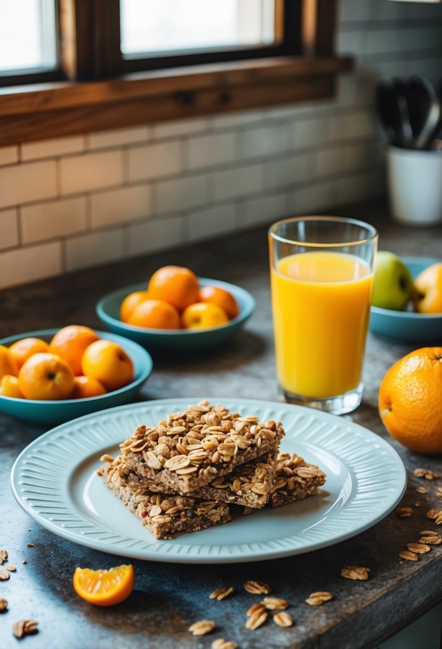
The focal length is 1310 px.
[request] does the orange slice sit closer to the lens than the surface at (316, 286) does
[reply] yes
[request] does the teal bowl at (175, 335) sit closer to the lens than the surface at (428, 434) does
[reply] no
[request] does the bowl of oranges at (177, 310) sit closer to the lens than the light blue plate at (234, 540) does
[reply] no
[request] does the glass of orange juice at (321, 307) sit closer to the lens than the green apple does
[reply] yes
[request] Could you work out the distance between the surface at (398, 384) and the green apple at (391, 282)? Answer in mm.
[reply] 227
